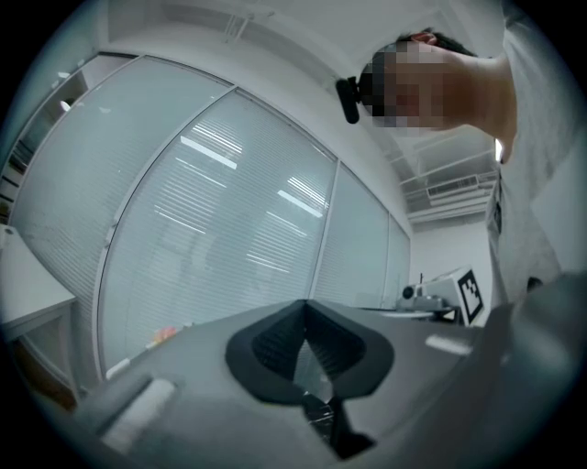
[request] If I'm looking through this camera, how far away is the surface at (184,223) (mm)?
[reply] 550 mm.
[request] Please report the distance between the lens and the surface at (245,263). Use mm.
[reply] 692 mm.
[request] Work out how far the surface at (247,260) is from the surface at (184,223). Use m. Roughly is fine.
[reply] 0.36 m.
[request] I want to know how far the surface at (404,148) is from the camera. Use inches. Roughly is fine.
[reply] 63 in.
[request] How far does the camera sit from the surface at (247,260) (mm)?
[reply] 698 mm.
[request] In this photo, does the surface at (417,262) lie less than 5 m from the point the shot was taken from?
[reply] Yes.
